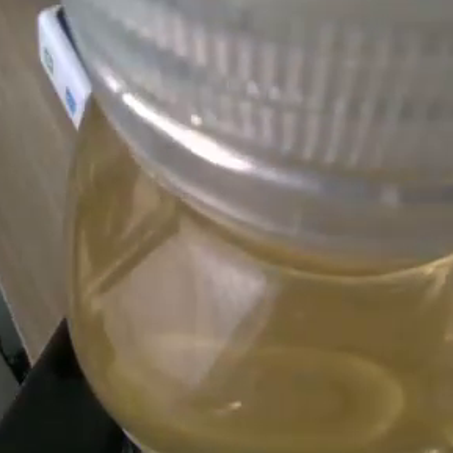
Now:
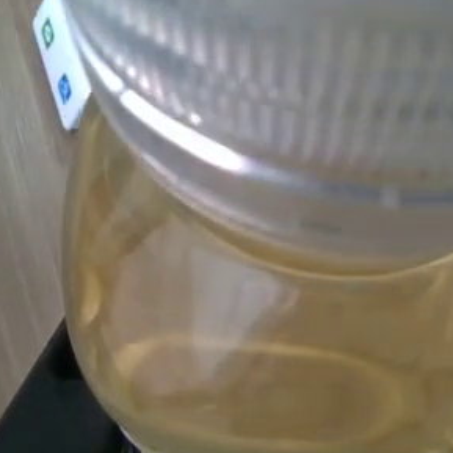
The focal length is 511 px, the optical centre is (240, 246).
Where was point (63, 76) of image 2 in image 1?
[66, 89]
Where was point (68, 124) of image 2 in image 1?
[81, 130]
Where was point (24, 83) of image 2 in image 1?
[43, 109]
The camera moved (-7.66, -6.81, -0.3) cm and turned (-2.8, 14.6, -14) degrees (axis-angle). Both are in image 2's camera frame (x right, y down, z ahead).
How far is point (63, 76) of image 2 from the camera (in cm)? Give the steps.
Match in image 1: (66, 89)
Lens distortion: small
Corrected for the turn = (66, 89) rotated by (2.8, -14.6, 14) degrees = (-45, -20)
Parallax in x = -45 - 63 = -108 px
Pixels from centre = -45 - 240 = -285 px
Depth = (focal length × move right - pixels from centre × move ahead) / parallax = (511 × (-7.66) - (-285) × (-0.3)) / (-108) = (-3914.26 - 85.5) / (-108) = -3999.76 / (-108) = 37.0 cm
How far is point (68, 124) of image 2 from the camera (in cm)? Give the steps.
Match in image 1: (81, 130)
Lens distortion: small
Corrected for the turn = (81, 130) rotated by (2.8, -14.6, 14) degrees = (-38, 31)
Parallax in x = -38 - 68 = -106 px
Pixels from centre = -38 - 240 = -278 px
Depth = (focal length × move right - pixels from centre × move ahead) / parallax = (511 × (-7.66) - (-278) × (-0.3)) / (-106) = (-3914.26 - 83.4) / (-106) = -3997.66 / (-106) = 37.7 cm
